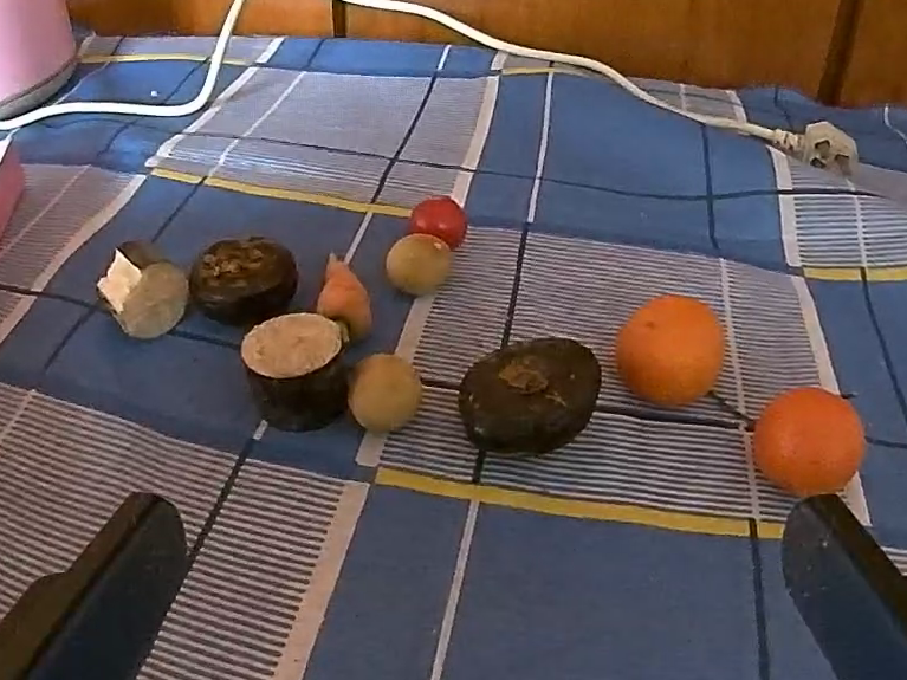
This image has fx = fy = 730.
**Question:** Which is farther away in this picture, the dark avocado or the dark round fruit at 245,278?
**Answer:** dark round fruit

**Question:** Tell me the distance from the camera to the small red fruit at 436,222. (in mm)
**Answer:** 320

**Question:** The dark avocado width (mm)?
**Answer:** 46

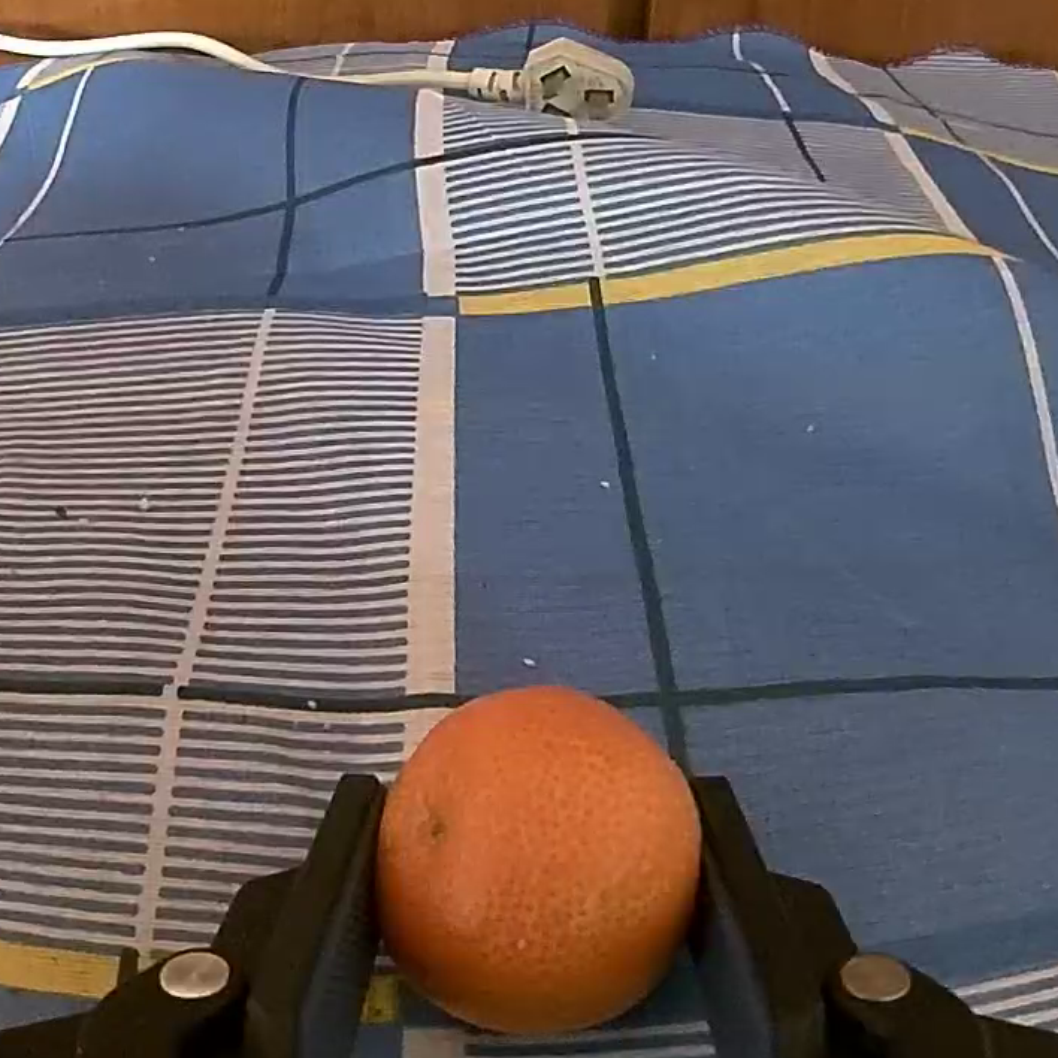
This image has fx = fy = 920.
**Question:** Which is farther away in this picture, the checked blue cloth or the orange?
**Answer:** checked blue cloth

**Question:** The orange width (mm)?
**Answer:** 36

